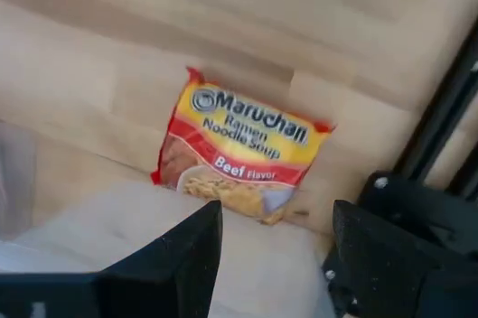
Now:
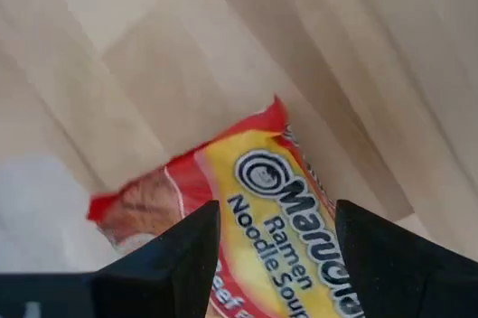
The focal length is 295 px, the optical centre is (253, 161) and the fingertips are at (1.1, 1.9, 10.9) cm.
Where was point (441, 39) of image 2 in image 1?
out of view
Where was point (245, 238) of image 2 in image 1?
[223, 137]
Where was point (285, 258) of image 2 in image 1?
[246, 132]
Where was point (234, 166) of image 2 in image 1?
[191, 106]
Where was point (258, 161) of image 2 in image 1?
[197, 95]
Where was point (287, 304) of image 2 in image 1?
[265, 153]
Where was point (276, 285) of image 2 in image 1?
[253, 148]
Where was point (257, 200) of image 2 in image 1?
[213, 114]
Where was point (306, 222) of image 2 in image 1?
[239, 107]
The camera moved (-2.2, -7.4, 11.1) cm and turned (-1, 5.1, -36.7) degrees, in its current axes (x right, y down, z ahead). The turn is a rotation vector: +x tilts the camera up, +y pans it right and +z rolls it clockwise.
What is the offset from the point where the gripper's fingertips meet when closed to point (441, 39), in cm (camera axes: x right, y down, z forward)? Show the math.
Match in image 1: out of view, so can't triangulate
Estimated depth ≈ 11.9 cm
Right of the camera = (x - centre x) · depth / focal length = (441 - 253) · 11.9 / 295 = 7.6 cm
Down from the camera = (y - centre y) · depth / focal length = (39 - 161) · 11.9 / 295 = -4.9 cm
Offset = (right, down, depth) - fingertips = (7.6, -4.9, 11.9) - (1.1, 1.9, 10.9) = (6.5, -6.8, 1.0) cm
Between the fingers? no
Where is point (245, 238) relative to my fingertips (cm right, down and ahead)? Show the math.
Match in image 1: (223, 137)
Lens distortion: small
Corrected for the turn = (223, 137) rotated by (1, -5.1, 36.7) degrees = (220, 110)
Parallax in y = 110 - 238 = -128 px
Pixels from centre = 110 - 161 = -51 px
Depth = (focal length · move down - pixels from centre · move ahead) / parallax = (295 · (-7.4) - (-51) · 11.1) / (-128) = (-2183 - (-566.1)) / (-128) = -1616.9 / (-128) = 12.6 cm
Right of the camera = (x - centre x) · depth / focal length = (245 - 253) · 12.6 / 295 = -0.3 cm
Down from the camera = (y - centre y) · depth / focal length = (238 - 161) · 12.6 / 295 = 3.3 cm
Offset = (right, down, depth) - fingertips = (-0.3, 3.3, 12.6) - (1.1, 1.9, 10.9) = (-1.4, 1.4, 1.7) cm
Between the fingers? no
